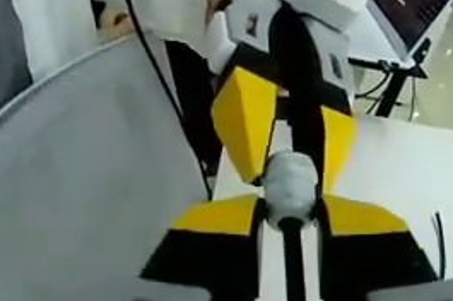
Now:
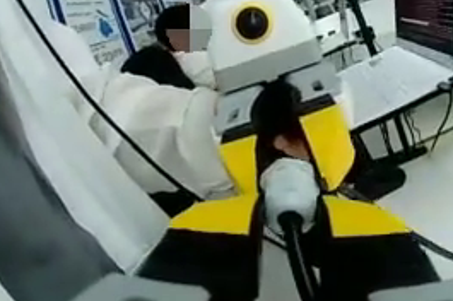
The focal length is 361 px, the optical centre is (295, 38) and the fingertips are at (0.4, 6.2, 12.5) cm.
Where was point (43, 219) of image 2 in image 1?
out of view
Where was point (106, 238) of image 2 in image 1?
[31, 30]
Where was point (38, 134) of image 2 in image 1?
out of view
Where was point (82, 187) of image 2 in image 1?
out of view
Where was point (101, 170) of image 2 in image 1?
out of view
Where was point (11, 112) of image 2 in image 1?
out of view
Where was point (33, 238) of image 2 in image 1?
out of view
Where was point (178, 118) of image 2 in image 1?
out of view
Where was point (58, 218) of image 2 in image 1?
out of view
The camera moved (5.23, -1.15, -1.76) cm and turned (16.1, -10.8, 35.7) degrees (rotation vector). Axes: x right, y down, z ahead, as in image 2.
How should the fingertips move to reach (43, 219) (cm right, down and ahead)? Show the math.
Same point in image 1: out of view, so can't triangulate
Estimated depth ≈ 18.1 cm
Right of the camera ≈ -17.5 cm
Down from the camera ≈ 12.6 cm
From the fingertips = (right, down, depth) - fingertips = (-17.5, 12.6, 18.1) - (0.4, 6.2, 12.5) = (-17.9, 6.4, 5.6) cm
Between the fingers? no
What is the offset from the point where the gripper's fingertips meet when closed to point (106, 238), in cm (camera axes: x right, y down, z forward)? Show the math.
Same point in image 1: (31, 30)
Lens distortion: too large to triangulate
Estimated depth ≈ 22.5 cm
Right of the camera ≈ -15.0 cm
Down from the camera ≈ 15.9 cm
From the fingertips = (right, down, depth) - fingertips = (-15.0, 15.9, 22.5) - (0.4, 6.2, 12.5) = (-15.4, 9.7, 10.0) cm
Between the fingers? no
